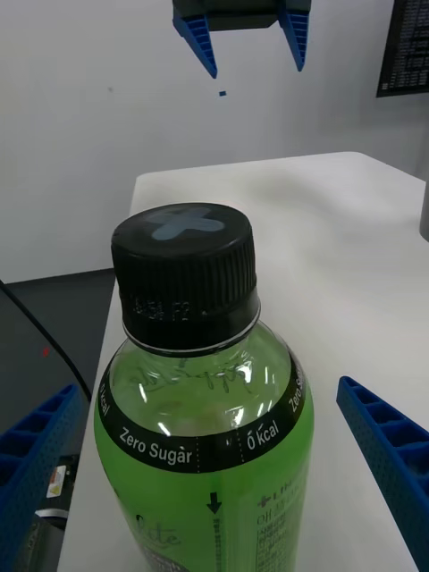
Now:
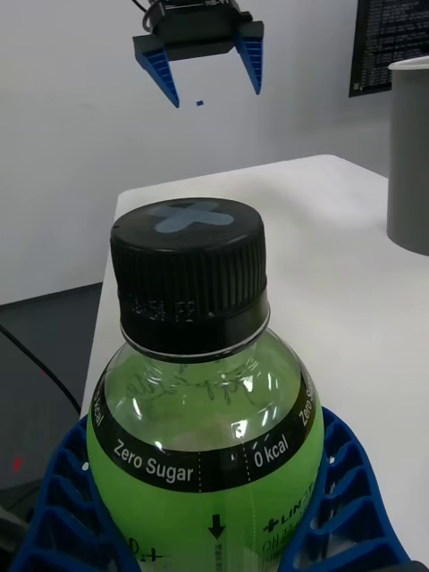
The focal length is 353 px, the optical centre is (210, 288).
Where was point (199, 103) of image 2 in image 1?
[223, 94]
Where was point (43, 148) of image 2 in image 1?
[62, 129]
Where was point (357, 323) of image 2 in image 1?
[392, 318]
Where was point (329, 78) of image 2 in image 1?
[356, 79]
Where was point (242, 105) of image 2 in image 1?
[266, 100]
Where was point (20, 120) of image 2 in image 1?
[41, 98]
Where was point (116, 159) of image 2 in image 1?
[134, 146]
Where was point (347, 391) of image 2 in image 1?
[383, 386]
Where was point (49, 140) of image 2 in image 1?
[69, 121]
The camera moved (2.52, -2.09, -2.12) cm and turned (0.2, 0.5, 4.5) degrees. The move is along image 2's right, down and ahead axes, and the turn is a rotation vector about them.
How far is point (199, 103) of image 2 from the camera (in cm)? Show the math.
Same point in image 1: (223, 94)
Lens distortion: small
Without the rotation = (223, 94) rotated by (-0.2, -0.5, -4.5) degrees = (205, 95)
Disparity in y = 95 - 103 = -8 px, too small to triangulate
Estimated depth: about 168.2 cm
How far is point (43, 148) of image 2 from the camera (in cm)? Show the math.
Same point in image 1: (62, 129)
Lens distortion: small
Without the rotation = (62, 129) rotated by (-0.2, -0.5, -4.5) degrees = (47, 142)
Disparity in y = 142 - 148 = -6 px, too small to triangulate
Estimated depth: about 164.1 cm
